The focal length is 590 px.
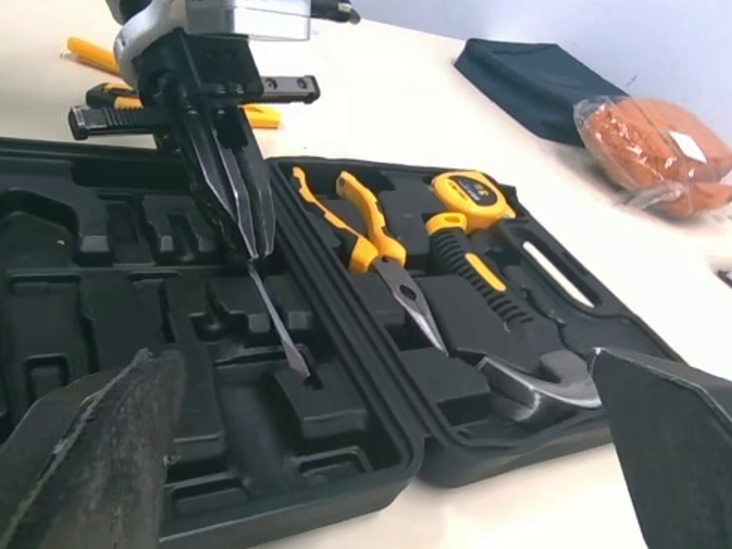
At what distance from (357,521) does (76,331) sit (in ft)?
0.432

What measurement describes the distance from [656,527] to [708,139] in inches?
26.08

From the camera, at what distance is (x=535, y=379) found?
27.2cm

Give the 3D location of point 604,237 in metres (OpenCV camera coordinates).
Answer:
(0.207, -0.032, 0.516)

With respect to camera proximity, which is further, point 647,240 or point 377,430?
point 647,240

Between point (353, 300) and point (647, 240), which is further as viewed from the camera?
point (647, 240)

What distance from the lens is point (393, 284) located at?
30.2cm

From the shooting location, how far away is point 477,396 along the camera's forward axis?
0.843 ft

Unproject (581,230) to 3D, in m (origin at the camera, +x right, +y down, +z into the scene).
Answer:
(0.186, -0.038, 0.511)

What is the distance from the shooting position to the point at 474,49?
2.585 ft

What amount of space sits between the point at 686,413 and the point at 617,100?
2.085 feet

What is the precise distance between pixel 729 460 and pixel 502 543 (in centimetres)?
18.4

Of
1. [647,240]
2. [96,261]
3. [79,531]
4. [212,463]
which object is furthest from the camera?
[647,240]

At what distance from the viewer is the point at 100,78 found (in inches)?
17.05

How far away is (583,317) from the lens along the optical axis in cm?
34.0

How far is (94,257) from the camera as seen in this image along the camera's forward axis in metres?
0.258

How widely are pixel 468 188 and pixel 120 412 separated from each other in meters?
0.362

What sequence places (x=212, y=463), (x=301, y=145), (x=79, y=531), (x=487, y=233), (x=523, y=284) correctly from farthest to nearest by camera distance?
(x=301, y=145), (x=487, y=233), (x=523, y=284), (x=212, y=463), (x=79, y=531)

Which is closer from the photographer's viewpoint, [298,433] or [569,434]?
[298,433]

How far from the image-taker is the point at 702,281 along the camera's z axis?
513 millimetres

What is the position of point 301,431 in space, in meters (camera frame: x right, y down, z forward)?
(-0.025, 0.059, 0.219)

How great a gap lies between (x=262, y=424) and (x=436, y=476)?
72 millimetres

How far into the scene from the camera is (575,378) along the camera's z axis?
288 millimetres
